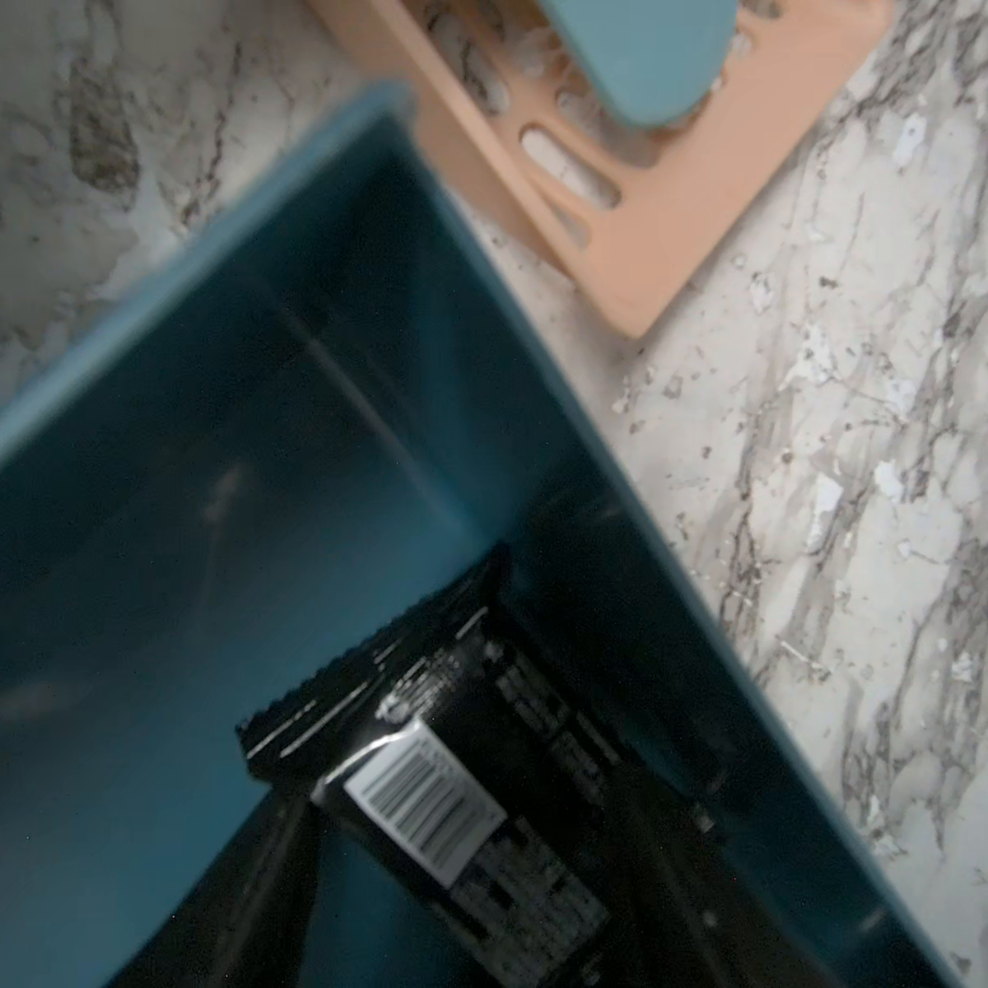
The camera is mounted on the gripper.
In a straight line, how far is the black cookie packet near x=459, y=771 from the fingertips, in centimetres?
1.0 centimetres.
